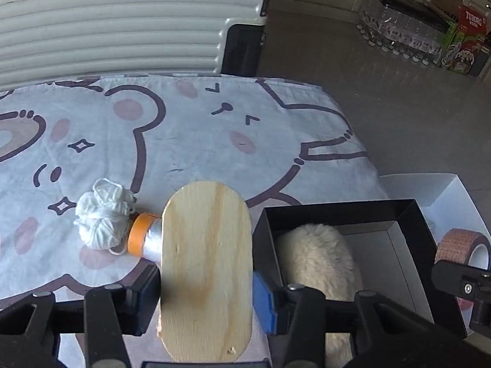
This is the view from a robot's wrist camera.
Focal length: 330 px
Question: Can the hand, opened 1 in, get around the white yarn ball seen at x=102, y=221?
(a) Yes
(b) No
Answer: b

Question: Estimate the distance that separates the oval wooden brush seen at x=206, y=262 and the black box seen at x=346, y=214.
(a) 5 in
(b) 10 in
Answer: b

Question: I'd like to know which is nearer the camera: the white ribbed suitcase seen at x=118, y=22 or the white yarn ball seen at x=102, y=221.
(a) the white ribbed suitcase
(b) the white yarn ball
Answer: b

Question: Which is nearer in depth, the bear-print cloth seen at x=118, y=123 or the black box seen at x=346, y=214?
(a) the black box
(b) the bear-print cloth
Answer: a

